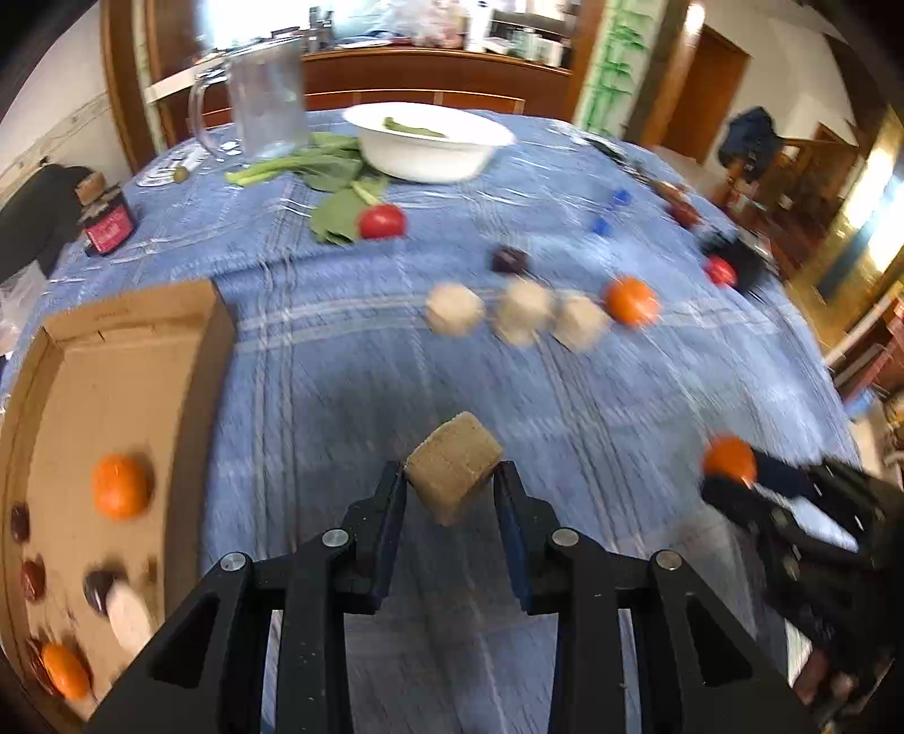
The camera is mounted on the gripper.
Query: Which way do you tap the pale beige chunk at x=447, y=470, left or right in this view, to open the gap between it and the orange at x=729, y=457?
Result: left
Query: Setting something down next to the pale beige chunk but not between the pale beige chunk and the orange at x=729, y=457, which side of the pale beige chunk should it go, left or right?
Result: left
Query: If the goal is to get the cardboard tray at x=174, y=332 farther from the photo's vertical midline, should I tap its right or left side?
Result: right
Query: Which half of the picture (left or right) would you mask so that the part of the cardboard tray at x=174, y=332 stays visible?
Result: right
